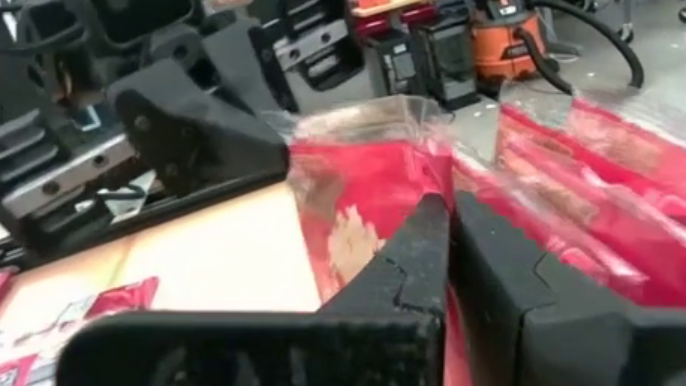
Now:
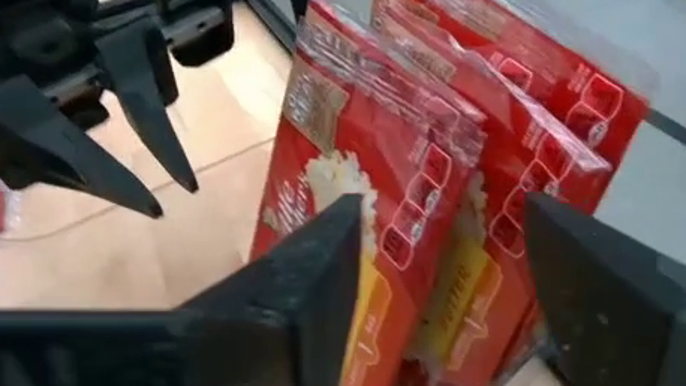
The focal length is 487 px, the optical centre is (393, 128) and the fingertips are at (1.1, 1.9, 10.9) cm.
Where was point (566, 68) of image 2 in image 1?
out of view
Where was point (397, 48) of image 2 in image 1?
[521, 187]
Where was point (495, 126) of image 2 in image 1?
[660, 288]
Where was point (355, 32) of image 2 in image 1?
[474, 169]
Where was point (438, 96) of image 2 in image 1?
[576, 247]
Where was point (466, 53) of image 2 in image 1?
[610, 188]
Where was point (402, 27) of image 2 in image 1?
[526, 162]
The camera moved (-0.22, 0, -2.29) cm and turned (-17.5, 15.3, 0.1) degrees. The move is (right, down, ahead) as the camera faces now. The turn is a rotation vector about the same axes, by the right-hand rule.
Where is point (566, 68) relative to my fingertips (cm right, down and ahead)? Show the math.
In image 1: out of view, so can't triangulate
Depth ≈ 15.1 cm
Right of the camera = (x - centre x) · depth / focal length = (566 - 393) · 15.1 / 487 = 5.4 cm
Down from the camera = (y - centre y) · depth / focal length = (68 - 128) · 15.1 / 487 = -1.9 cm
Offset = (right, down, depth) - fingertips = (5.4, -1.9, 15.1) - (1.1, 1.9, 10.9) = (4.3, -3.8, 4.2) cm
Between the fingers? no
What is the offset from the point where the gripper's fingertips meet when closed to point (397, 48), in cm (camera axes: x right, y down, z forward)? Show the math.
In image 1: (521, 187)
Lens distortion: small
Corrected for the turn = (521, 187) rotated by (17.5, -15.3, -0.1) degrees = (388, 36)
Shift in y = 36 - 48 = -12 px
Pixels from centre = 36 - 128 = -92 px
Depth = (focal length · move down - pixels from centre · move ahead) / shift = (487 · 0 - (-92) · (-2.29)) / (-12) = (0 - 210.68) / (-12) = -210.68 / (-12) = 17.6 cm
Right of the camera = (x - centre x) · depth / focal length = (397 - 393) · 17.6 / 487 = 0.1 cm
Down from the camera = (y - centre y) · depth / focal length = (48 - 128) · 17.6 / 487 = -2.9 cm
Offset = (right, down, depth) - fingertips = (0.1, -2.9, 17.6) - (1.1, 1.9, 10.9) = (-1.0, -4.8, 6.7) cm
Between the fingers? no
